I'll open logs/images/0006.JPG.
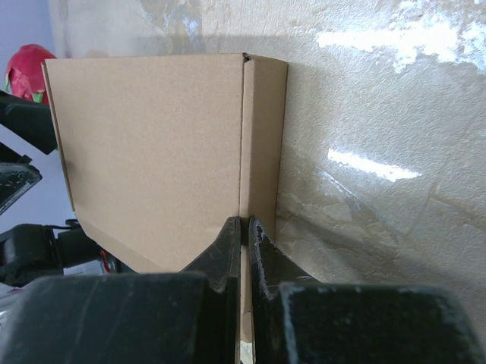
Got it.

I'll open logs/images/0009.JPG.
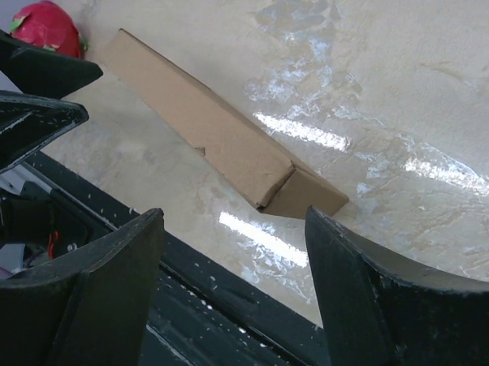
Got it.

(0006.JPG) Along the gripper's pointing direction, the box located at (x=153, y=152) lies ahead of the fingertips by 1.7in.
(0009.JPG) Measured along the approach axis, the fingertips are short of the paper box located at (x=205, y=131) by 2.4in.
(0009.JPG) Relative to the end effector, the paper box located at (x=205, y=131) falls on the left.
